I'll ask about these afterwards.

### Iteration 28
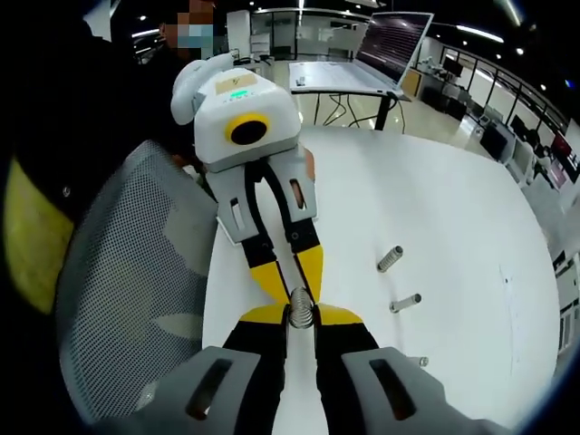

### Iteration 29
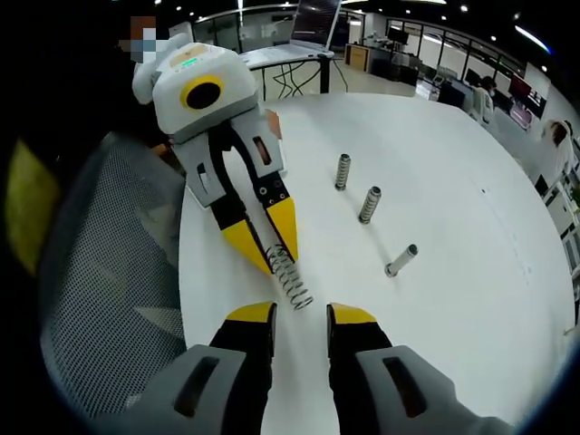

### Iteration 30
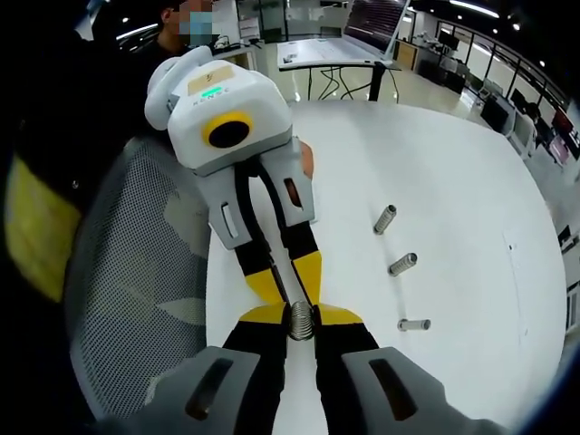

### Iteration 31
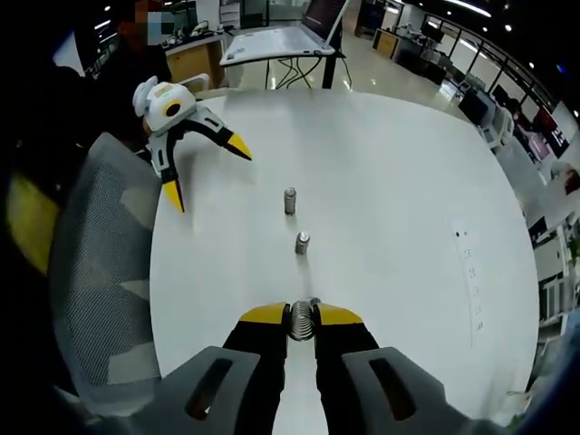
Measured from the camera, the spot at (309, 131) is 37.8 centimetres away.
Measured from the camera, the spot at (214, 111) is 40.4 centimetres away.
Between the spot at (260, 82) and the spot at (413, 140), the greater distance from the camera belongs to the spot at (260, 82).
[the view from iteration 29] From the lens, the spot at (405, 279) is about 19.4 centimetres away.
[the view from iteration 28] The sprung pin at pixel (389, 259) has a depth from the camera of 22.0 centimetres.
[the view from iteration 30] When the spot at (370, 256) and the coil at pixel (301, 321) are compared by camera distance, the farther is the spot at (370, 256).
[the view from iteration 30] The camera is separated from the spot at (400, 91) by 209.7 centimetres.
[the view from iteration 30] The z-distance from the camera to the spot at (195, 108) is 6.9 centimetres.
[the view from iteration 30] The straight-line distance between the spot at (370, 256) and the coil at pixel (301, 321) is 16.4 centimetres.
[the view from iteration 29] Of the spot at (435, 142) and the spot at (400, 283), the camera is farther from the spot at (435, 142).
